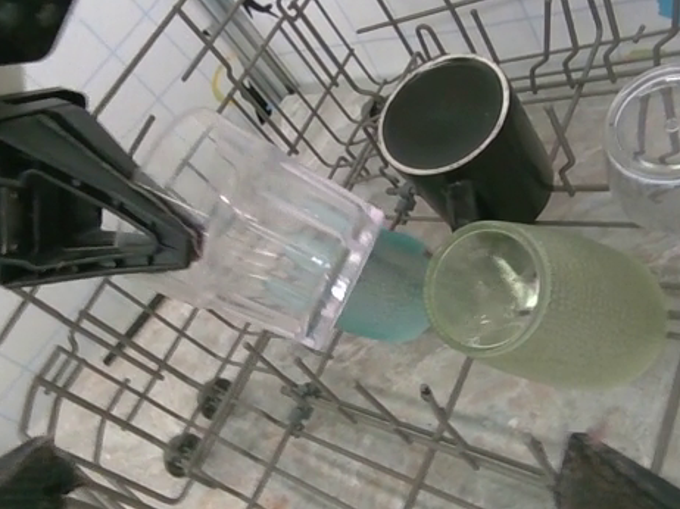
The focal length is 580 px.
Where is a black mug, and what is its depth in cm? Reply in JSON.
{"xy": [461, 131], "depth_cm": 31.7}
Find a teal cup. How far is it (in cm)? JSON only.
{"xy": [395, 293], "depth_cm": 36.2}
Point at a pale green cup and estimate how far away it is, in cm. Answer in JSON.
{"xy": [549, 300], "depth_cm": 22.6}
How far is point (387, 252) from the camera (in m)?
0.364
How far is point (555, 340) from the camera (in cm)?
23.3
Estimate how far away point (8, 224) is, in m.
0.213
